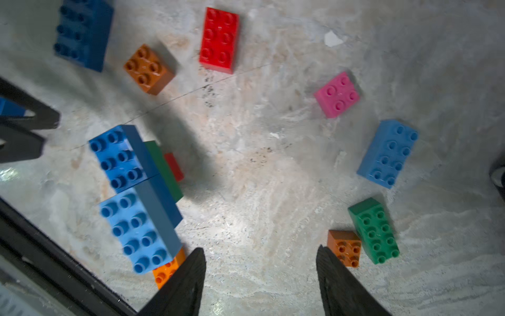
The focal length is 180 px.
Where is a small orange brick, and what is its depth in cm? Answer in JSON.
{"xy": [151, 74], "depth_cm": 17.7}
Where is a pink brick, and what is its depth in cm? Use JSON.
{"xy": [337, 95], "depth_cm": 18.0}
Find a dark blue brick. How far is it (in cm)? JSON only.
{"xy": [83, 30], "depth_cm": 16.8}
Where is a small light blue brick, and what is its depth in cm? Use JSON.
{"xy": [390, 149], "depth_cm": 18.5}
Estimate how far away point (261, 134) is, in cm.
20.5
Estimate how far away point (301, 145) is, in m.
0.207
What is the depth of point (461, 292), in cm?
23.8
